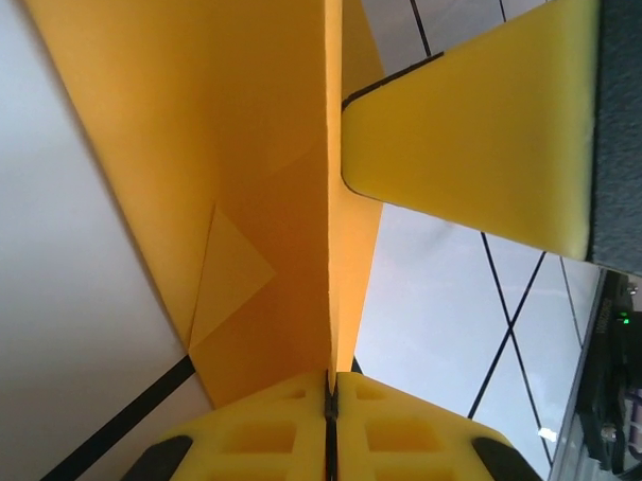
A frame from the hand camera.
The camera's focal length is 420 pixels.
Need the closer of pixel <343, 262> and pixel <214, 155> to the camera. It's pixel <214, 155>.
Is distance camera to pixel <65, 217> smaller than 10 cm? Yes
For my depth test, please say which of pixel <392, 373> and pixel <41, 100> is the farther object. Pixel <392, 373> is the more distant one.
